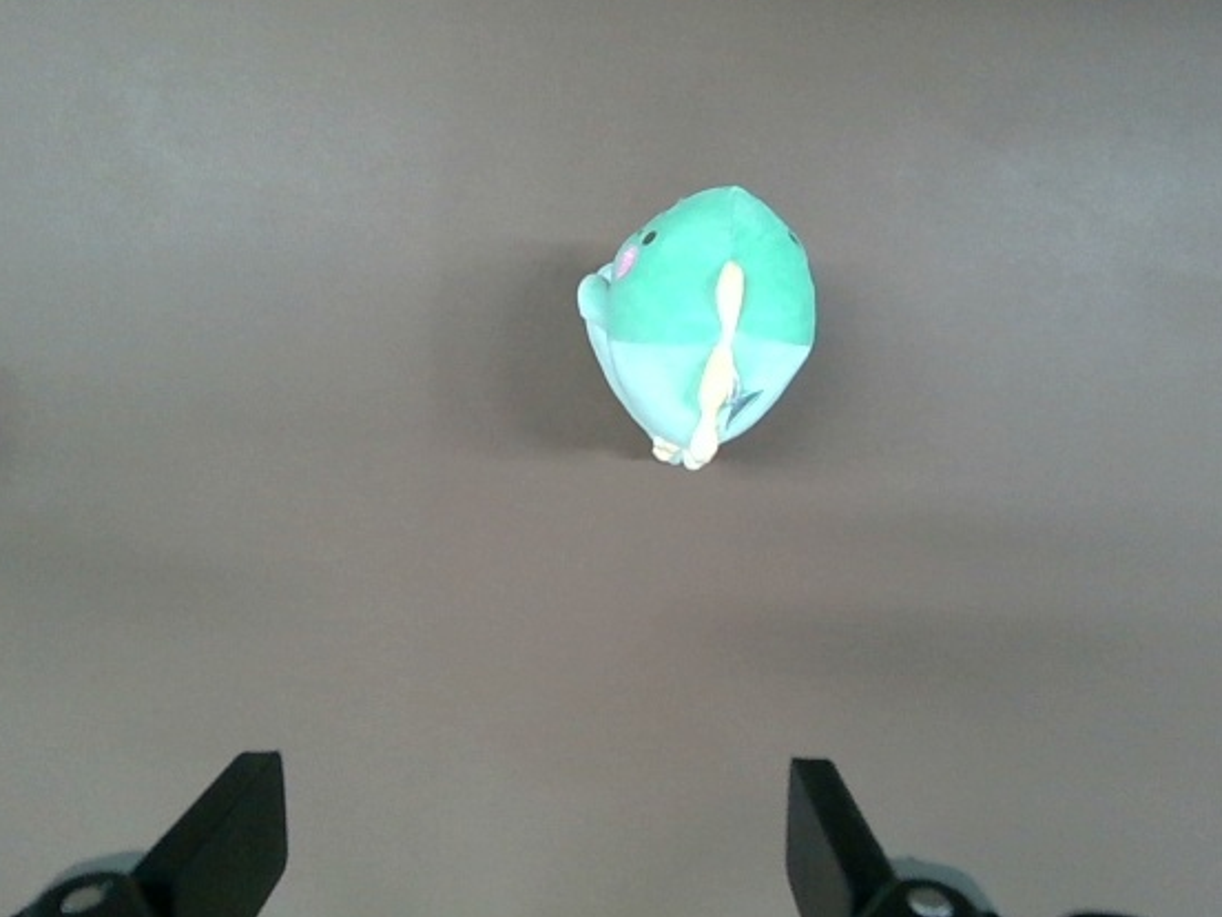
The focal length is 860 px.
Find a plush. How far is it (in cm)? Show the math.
Pixel: (700, 308)
Edges: (615, 394), (799, 242)
Size in pixels = sqrt((799 - 615)^2 + (394 - 242)^2) = 239 px
True size ≈ 11.8 cm
Depth = focal length * true size / size in pixels = 860 * 11.8 / 239 = 42.5 cm
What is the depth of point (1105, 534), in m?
0.593
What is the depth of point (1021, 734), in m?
0.620
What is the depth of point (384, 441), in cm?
58.1
